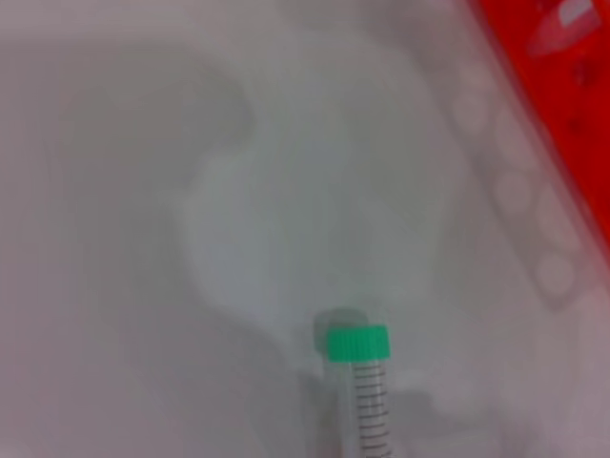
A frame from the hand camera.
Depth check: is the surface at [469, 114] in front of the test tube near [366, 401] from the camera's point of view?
no
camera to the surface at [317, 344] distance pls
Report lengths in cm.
18.9 cm
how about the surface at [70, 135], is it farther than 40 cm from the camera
no
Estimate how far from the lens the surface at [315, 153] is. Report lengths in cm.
20.4 cm
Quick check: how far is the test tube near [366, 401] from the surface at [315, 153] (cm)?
8.5 cm
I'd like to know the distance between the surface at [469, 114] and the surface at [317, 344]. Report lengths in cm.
10.6 cm
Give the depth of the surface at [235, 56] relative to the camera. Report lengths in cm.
20.2 cm
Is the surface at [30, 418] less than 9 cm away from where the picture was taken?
no
